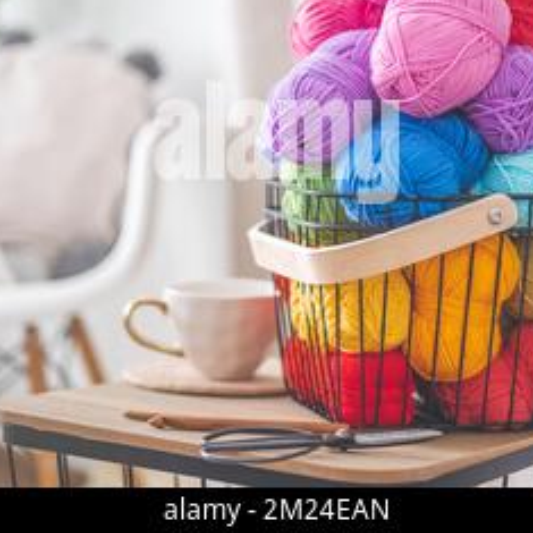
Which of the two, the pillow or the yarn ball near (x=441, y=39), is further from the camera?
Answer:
The pillow.
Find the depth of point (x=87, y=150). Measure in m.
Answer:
2.91 m.
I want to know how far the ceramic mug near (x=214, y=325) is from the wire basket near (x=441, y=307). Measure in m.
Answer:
0.24 m.
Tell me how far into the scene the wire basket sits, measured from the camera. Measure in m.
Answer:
1.40 m.
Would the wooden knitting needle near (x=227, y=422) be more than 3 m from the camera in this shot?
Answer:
No.
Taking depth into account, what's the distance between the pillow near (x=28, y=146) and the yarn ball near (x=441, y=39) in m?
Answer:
1.62 m.
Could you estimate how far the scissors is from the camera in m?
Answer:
1.38 m.
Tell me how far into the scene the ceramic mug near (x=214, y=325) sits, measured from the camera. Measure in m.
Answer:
1.57 m.
